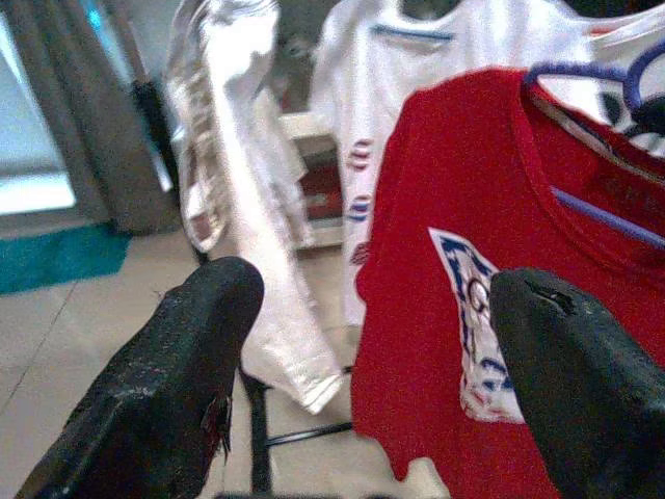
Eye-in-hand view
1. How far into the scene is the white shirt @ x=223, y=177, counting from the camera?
Maybe 53.9 centimeters.
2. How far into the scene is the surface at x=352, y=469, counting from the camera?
Maybe 86.0 centimeters.
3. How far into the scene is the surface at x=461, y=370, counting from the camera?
Maybe 41.9 centimeters.
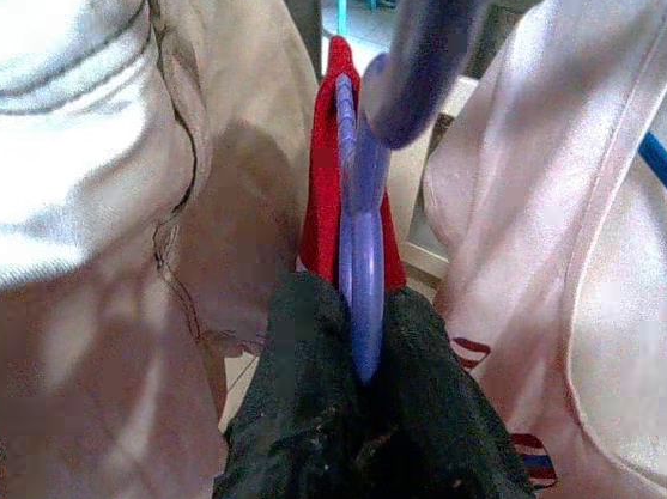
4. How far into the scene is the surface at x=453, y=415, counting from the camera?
Maybe 6.4 centimeters.
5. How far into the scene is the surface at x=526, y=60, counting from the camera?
Maybe 24.3 centimeters.
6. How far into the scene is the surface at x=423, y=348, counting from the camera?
Maybe 7.3 centimeters.
